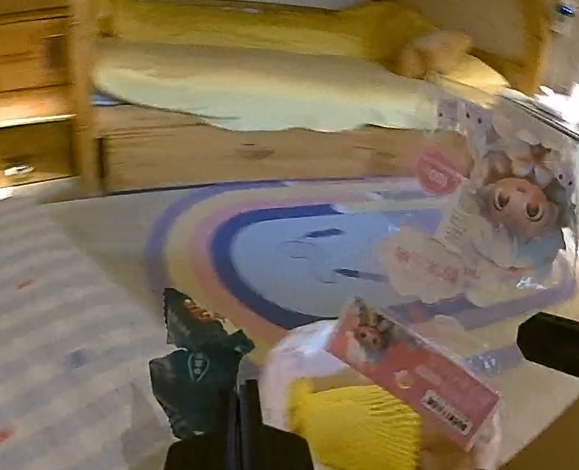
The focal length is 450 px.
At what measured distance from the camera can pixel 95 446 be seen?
0.197 m

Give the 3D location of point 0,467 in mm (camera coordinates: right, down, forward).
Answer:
(-145, 115, 172)

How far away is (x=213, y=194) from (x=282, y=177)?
0.834 ft

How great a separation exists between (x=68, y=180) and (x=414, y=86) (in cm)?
141.6

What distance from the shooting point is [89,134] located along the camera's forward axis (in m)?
1.189

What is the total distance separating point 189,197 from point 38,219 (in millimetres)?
957

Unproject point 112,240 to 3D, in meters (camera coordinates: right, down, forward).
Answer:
(-0.452, 0.006, 1.102)

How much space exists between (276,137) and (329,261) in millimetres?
488

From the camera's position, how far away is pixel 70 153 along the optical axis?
1.316 metres

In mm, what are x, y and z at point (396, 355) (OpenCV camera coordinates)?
(50, 54, 199)

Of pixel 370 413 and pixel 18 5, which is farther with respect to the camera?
pixel 18 5

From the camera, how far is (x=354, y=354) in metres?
0.211

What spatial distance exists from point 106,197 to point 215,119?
40.3cm

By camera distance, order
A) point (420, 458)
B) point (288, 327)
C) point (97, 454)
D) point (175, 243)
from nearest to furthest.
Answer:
1. point (97, 454)
2. point (420, 458)
3. point (288, 327)
4. point (175, 243)

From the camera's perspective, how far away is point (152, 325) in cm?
29.5

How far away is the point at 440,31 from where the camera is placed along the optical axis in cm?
197.6

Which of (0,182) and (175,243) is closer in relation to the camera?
(175,243)

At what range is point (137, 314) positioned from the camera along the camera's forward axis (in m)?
0.305

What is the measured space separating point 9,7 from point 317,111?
1311mm

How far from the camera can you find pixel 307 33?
2.283m

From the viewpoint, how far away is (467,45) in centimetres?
197.6

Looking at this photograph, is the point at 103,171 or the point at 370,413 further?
the point at 103,171

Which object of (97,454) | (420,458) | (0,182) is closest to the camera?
(97,454)
